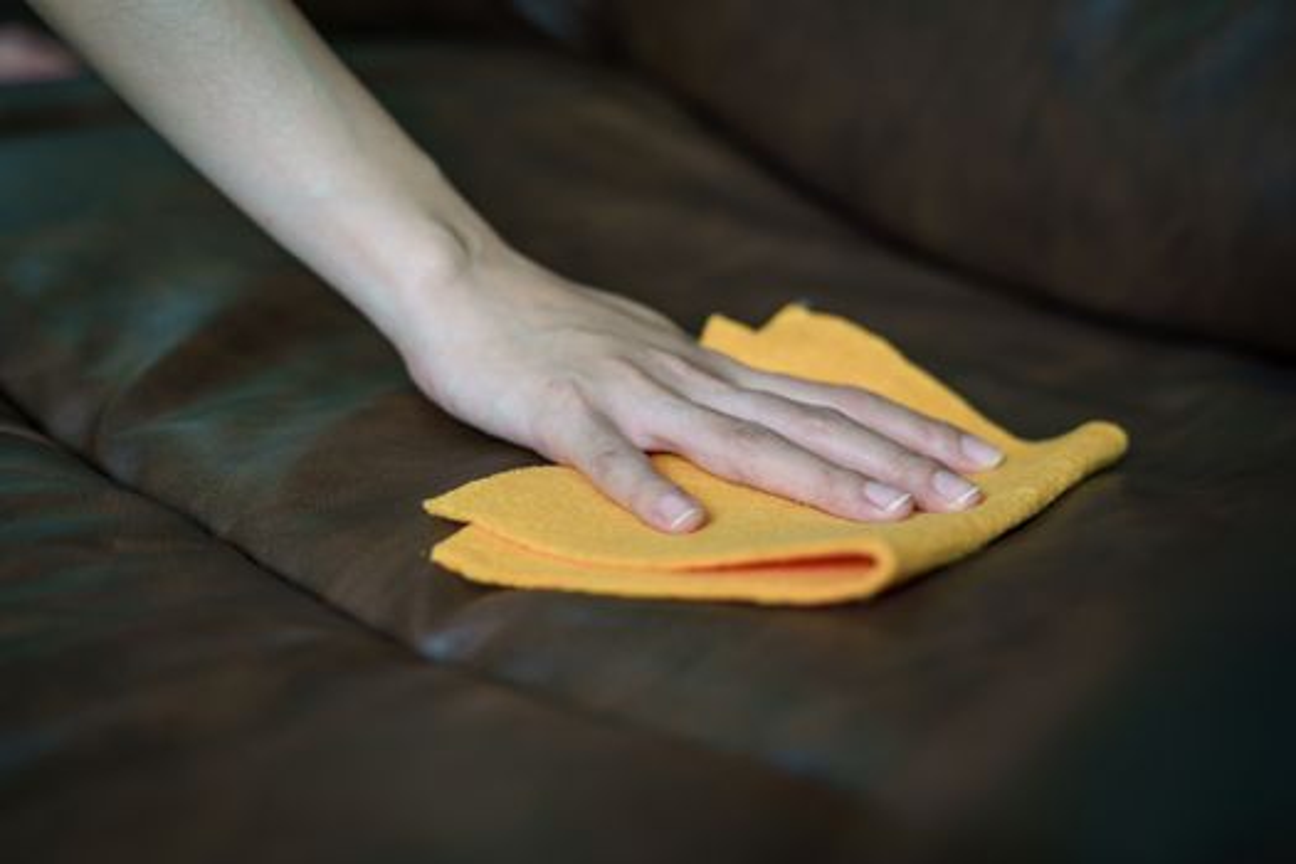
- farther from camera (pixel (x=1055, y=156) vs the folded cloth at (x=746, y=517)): Pixel (x=1055, y=156).
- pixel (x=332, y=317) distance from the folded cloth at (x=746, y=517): 22.6 cm.
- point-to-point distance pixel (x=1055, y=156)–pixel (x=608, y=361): 25.7 cm.
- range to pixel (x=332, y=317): 89.1 cm.
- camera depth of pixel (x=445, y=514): 73.7 cm.
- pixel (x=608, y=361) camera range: 79.2 cm.
